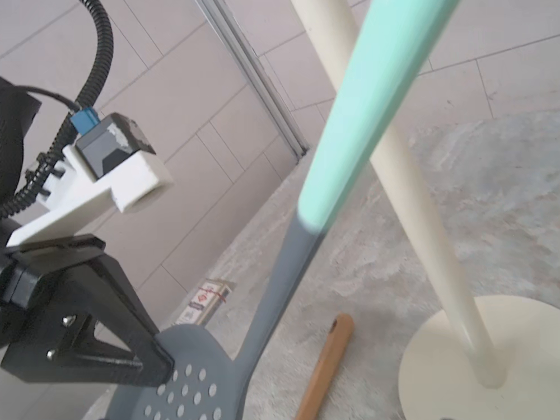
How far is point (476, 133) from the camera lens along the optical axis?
0.51 meters

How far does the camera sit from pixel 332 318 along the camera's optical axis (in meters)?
0.42

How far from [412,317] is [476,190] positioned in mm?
169

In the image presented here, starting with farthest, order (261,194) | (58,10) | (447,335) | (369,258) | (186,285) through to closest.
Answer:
1. (261,194)
2. (186,285)
3. (58,10)
4. (369,258)
5. (447,335)

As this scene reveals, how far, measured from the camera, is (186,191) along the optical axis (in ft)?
2.42

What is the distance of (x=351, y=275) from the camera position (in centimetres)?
45.7

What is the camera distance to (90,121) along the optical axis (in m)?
0.23

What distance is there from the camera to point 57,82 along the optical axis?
0.61 meters

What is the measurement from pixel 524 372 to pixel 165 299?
23.66 inches

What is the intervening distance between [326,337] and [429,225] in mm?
237

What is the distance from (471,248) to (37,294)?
0.37m

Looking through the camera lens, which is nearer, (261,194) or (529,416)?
(529,416)

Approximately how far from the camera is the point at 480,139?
1.628 feet

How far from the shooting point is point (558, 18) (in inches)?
15.95

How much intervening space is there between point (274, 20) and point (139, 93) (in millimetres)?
271

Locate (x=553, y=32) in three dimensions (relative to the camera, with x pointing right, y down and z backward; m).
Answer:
(0.292, -0.177, -0.415)

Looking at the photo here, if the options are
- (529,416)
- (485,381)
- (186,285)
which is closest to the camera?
(529,416)

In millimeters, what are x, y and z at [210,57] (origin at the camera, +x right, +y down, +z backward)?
(-139, -279, -751)

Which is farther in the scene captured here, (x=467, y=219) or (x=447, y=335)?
(x=467, y=219)

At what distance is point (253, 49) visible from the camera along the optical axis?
29.91 inches

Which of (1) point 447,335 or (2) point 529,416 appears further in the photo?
(1) point 447,335

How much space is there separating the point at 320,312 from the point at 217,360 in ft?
0.86

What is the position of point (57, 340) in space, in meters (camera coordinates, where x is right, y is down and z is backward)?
(-0.128, 0.070, -0.213)
